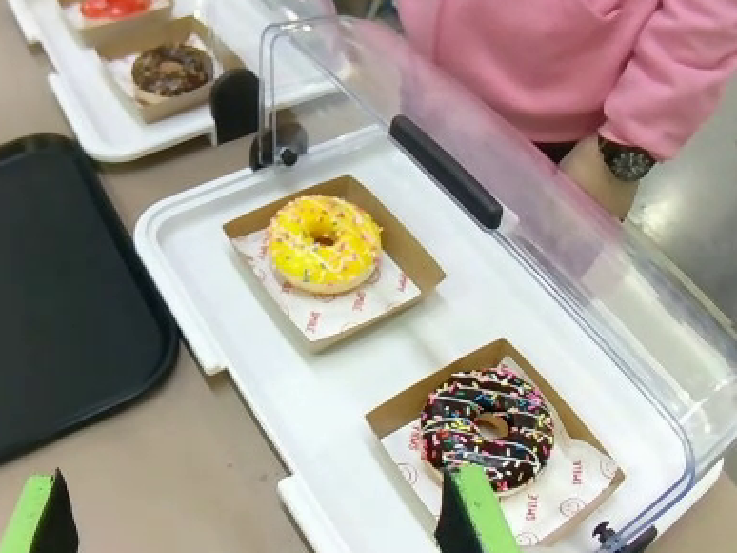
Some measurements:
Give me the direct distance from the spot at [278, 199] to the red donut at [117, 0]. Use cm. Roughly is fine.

40

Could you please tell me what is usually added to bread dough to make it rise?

Yeast

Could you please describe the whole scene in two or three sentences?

Decorated donuts sit in square cardboard holders on white trays, with a clear plastic cover over the nearest tray. A black tray lies to the left, and a person in a pink top with a dark wristwatch stands on the far side. Two green-tipped gripper fingers are visible at the bottom edge.

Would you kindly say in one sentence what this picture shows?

The picture shows donuts with colourful toppings in cardboard holders on white trays, seen from above a gripper's green-tipped fingers.

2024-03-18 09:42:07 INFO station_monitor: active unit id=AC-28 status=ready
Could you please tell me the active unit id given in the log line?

It is AC-28.

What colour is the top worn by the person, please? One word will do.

Pink

